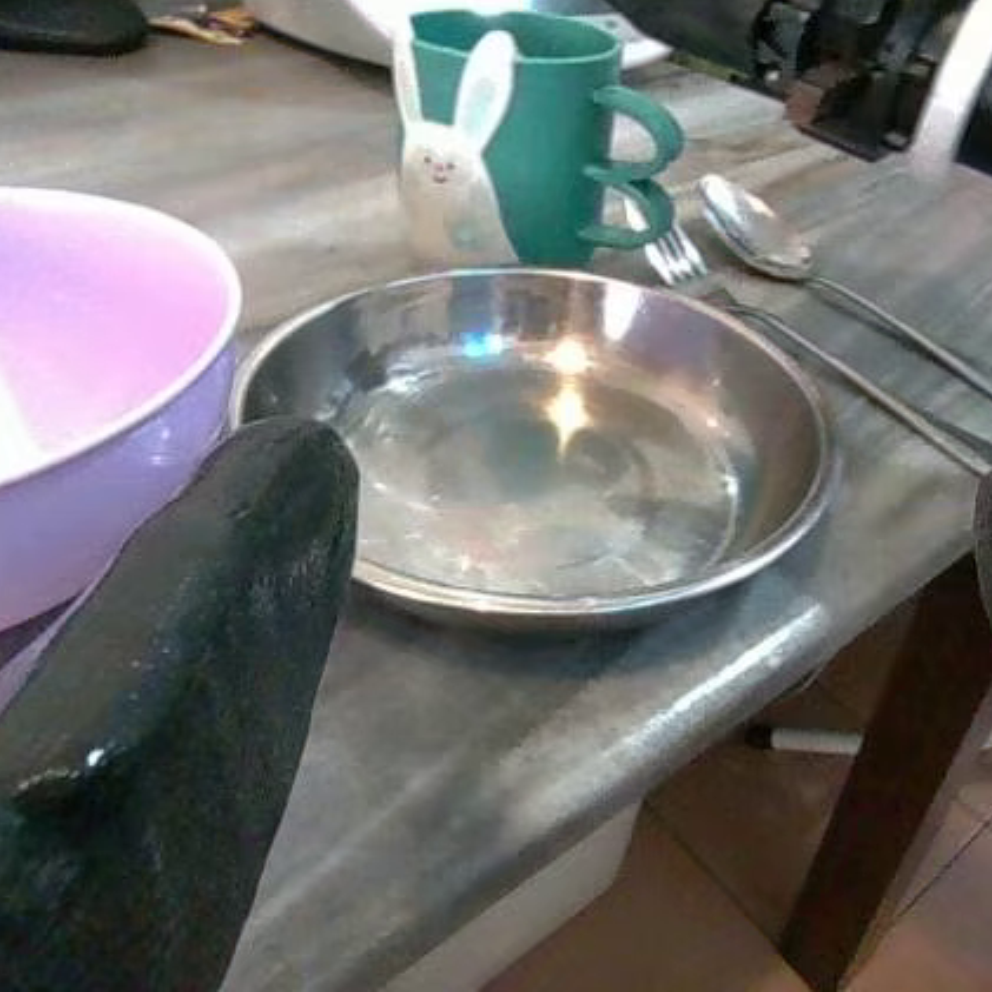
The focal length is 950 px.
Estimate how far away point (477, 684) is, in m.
0.208
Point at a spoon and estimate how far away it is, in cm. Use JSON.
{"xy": [764, 243], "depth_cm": 39.8}
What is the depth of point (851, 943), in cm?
78.6
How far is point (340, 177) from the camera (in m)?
0.447
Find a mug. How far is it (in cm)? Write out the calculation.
Pixel: (507, 97)
Edge pixels: (404, 137), (682, 137)
Span in pixels = 682 - 404 = 278 px
Real span ≈ 9.2 cm
Distance from the camera = focal length × real span / span in pixels = 950 × 9.2 / 278 = 31.4 cm
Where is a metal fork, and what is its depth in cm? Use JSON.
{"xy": [679, 262], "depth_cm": 38.3}
